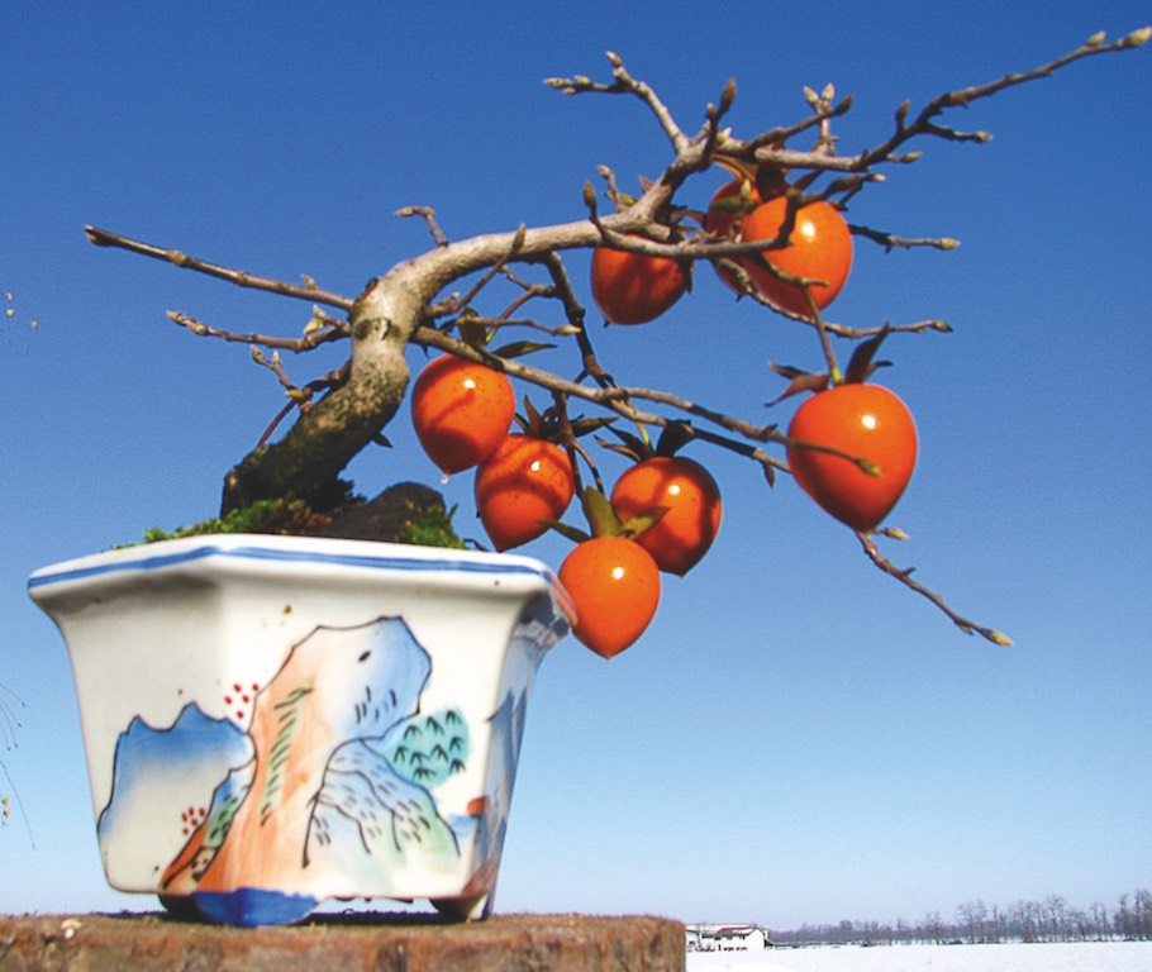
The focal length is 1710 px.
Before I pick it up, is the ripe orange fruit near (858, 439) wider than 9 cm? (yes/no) no
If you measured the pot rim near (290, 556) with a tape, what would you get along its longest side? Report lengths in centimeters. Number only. 12.6
